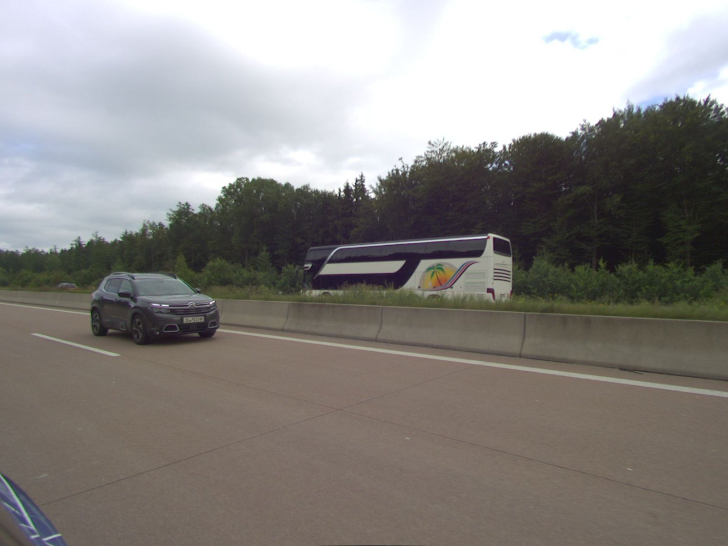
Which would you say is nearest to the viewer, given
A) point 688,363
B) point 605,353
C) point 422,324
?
point 688,363

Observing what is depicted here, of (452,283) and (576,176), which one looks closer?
(452,283)

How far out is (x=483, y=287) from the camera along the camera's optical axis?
850 inches

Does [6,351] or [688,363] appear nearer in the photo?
[688,363]

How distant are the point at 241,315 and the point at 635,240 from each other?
2292 inches

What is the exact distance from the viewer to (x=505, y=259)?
68.8 feet

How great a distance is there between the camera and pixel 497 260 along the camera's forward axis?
21213mm

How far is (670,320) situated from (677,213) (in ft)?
191

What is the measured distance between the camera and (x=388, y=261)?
25.6m

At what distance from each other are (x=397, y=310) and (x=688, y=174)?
192 ft

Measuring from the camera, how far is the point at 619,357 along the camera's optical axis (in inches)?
284

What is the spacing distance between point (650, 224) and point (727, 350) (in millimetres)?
60139

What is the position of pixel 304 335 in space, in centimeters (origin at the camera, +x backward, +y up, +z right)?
(-1195, -160, -154)

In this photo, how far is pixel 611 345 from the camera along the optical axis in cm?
739

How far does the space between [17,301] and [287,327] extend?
3096cm

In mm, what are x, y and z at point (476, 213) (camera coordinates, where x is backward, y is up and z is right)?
(-71538, 9187, 17938)

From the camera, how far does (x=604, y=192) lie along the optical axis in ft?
203

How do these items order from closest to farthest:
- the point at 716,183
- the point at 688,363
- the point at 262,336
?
the point at 688,363 < the point at 262,336 < the point at 716,183

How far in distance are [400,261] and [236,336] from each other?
14.4 metres

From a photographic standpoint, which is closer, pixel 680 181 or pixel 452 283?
pixel 452 283

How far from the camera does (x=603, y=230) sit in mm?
67219

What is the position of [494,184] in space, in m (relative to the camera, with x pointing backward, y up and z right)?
(-72.56, 13.94, 21.06)

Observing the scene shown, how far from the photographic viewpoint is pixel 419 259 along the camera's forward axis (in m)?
24.0
